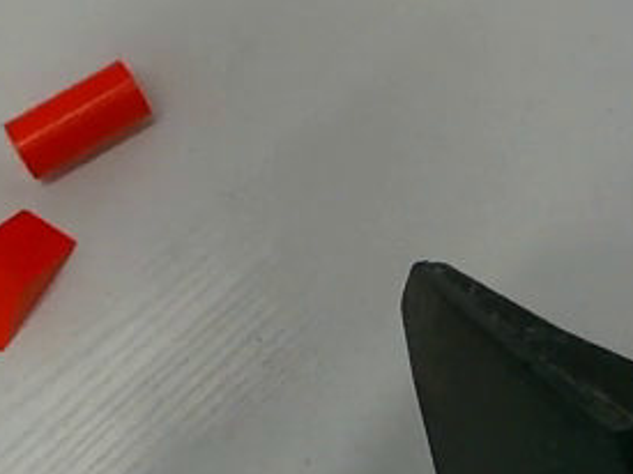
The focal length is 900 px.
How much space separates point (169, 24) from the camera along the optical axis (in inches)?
13.55

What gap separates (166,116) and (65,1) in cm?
6.5

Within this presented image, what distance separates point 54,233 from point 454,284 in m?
0.218

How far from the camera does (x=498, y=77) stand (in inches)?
13.69

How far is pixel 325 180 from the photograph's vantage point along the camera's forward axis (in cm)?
33.5

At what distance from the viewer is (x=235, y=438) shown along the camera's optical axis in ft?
1.030

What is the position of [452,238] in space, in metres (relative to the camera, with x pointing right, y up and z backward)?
(0.047, 0.000, -0.333)

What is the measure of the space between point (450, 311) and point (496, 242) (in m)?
0.207

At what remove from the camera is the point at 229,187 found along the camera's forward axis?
0.332 metres

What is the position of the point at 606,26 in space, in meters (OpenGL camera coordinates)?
(0.108, 0.080, -0.355)

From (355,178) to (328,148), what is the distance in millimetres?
15

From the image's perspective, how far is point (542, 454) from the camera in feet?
0.331

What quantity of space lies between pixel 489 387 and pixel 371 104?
23.6 cm

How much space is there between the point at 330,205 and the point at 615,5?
135mm

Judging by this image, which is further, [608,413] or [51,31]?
[51,31]

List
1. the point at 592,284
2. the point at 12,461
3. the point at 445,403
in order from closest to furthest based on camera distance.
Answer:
the point at 445,403, the point at 12,461, the point at 592,284

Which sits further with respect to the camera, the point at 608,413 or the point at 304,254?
the point at 304,254

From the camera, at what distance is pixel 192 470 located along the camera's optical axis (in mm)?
311

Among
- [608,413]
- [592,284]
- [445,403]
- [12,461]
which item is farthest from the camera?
[592,284]

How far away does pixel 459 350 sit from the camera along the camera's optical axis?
129 mm

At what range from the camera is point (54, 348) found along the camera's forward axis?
0.315 m

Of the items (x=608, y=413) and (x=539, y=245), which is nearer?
(x=608, y=413)

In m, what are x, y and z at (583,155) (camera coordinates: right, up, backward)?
(0.096, 0.030, -0.343)
